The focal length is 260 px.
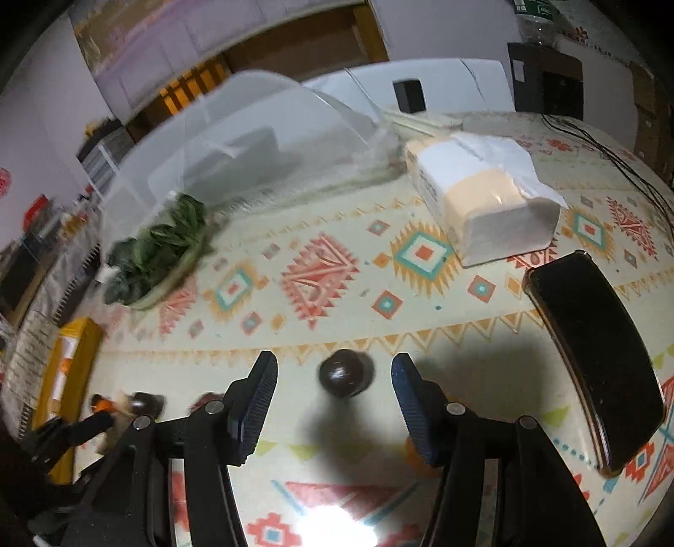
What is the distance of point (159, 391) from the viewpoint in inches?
7.81

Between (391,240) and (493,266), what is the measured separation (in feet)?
0.305

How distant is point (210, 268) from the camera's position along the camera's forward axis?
0.963 ft

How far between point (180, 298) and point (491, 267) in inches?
12.98

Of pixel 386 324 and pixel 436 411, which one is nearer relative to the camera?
pixel 436 411

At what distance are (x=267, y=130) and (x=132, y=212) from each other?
1.256ft

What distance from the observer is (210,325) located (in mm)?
231

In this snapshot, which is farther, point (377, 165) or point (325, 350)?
point (377, 165)

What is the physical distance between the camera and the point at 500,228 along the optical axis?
0.481 ft

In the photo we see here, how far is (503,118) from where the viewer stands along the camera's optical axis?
0.354 m

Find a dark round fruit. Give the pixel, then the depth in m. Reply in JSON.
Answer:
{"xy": [346, 373], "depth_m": 0.139}

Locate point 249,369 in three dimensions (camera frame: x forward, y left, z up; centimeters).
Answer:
(18.6, 6.5, -6.1)

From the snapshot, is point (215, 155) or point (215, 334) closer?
point (215, 334)

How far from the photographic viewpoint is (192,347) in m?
0.221

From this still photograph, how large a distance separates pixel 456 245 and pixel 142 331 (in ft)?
1.184

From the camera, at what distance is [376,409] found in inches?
5.53

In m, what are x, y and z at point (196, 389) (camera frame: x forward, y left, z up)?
(0.188, 0.117, -0.085)

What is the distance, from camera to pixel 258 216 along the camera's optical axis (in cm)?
33.3
